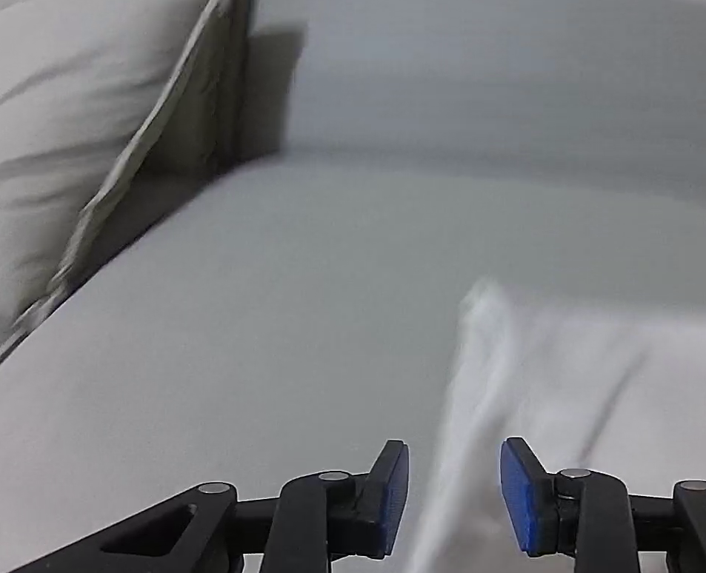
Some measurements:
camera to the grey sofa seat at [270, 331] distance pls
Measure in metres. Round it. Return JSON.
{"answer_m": 0.38}

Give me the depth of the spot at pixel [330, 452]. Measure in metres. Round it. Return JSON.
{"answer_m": 0.28}

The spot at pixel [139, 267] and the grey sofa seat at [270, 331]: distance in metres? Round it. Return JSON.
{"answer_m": 0.19}

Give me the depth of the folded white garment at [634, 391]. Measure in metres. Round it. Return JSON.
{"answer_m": 0.28}

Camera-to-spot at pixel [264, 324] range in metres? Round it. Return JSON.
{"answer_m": 0.39}

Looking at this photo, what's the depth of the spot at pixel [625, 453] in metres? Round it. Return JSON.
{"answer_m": 0.24}

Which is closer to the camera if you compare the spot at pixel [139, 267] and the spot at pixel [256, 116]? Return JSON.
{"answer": "spot at pixel [139, 267]"}

